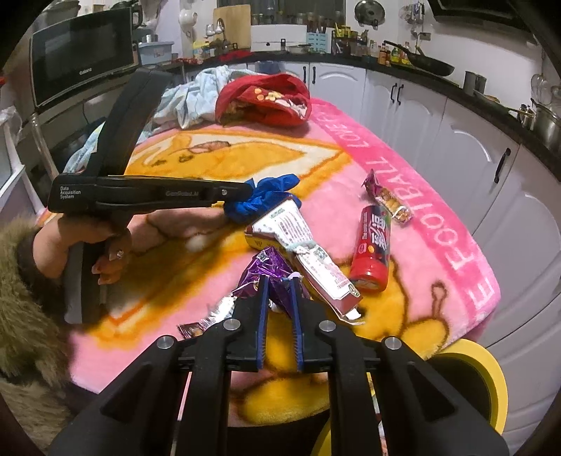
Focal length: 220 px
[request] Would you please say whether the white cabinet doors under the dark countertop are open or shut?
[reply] They are shut.
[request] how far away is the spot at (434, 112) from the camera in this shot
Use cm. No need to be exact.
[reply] 64 cm
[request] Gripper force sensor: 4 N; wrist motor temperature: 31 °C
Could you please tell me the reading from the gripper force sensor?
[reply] 4 N
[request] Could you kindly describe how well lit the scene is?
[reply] The scene is brightly and clearly lit.
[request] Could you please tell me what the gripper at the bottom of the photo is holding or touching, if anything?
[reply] The gripper appears to be at the crumpled purple wrapper.
